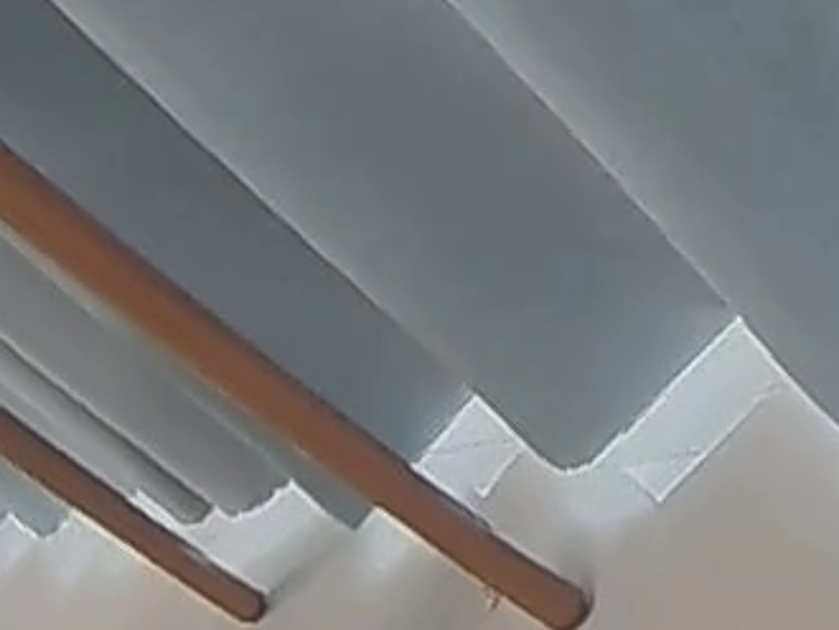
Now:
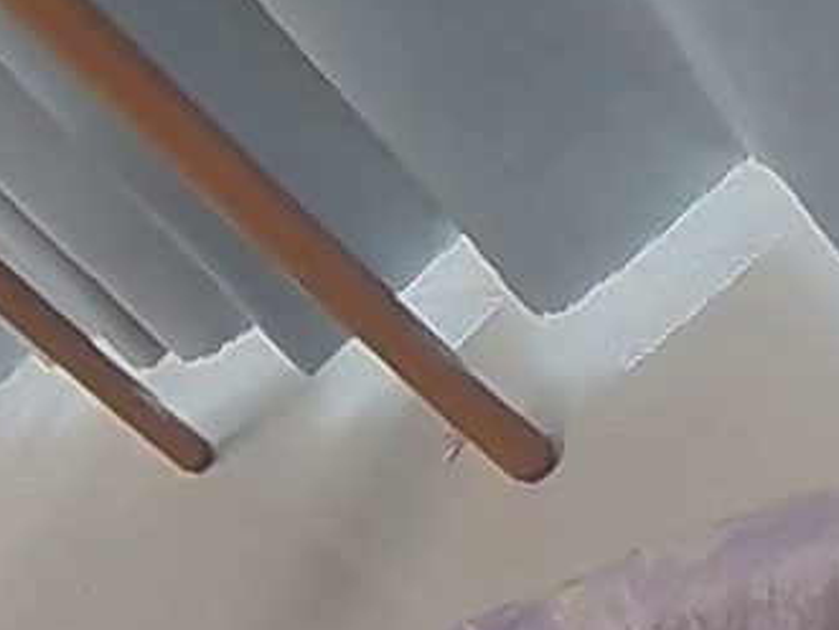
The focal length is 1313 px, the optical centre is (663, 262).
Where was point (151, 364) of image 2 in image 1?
[197, 522]
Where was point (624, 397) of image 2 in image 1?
[644, 540]
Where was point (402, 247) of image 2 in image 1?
[423, 414]
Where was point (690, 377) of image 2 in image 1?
[703, 519]
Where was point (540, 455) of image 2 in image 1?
[572, 607]
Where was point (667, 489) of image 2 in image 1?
out of view
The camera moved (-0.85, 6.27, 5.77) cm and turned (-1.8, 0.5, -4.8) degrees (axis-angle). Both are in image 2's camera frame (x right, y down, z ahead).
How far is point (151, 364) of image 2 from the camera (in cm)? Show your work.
In image 1: (197, 522)
Lens distortion: too large to triangulate
Depth ≈ 95.5 cm
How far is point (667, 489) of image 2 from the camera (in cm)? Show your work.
In image 1: out of view, so can't triangulate
Depth ≈ 58.7 cm
